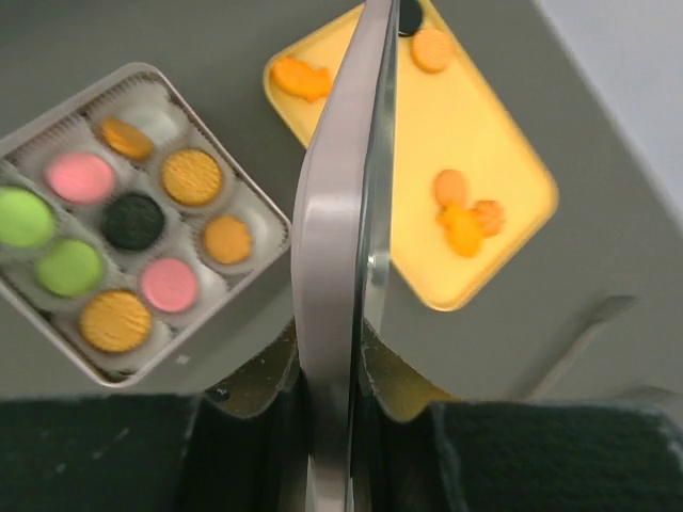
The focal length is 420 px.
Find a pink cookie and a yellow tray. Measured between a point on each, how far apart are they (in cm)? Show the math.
Pink cookie: pixel (169, 283), depth ≈ 33.2 cm
Yellow tray: pixel (454, 125), depth ≈ 46.5 cm
Difference in the image plane ≈ 31.2 cm
Depth difference = 46.5 - 33.2 = 13.3 cm
Straight-line distance = √(difference in the image plane² + depth difference²) = √(31.2² + 13.3²) = 33.9 cm
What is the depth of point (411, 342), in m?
0.427
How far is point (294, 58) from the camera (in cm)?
41.0
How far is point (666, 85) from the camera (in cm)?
47.8
